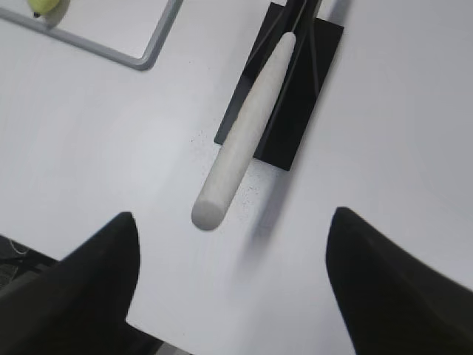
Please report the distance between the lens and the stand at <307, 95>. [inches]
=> Around 13.7in.
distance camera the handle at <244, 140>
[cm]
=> Around 20.4cm.
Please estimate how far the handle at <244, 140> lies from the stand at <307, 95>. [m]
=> Around 0.167m.
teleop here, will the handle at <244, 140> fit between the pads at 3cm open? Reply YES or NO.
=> YES.
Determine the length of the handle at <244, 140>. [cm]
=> Around 13.1cm.
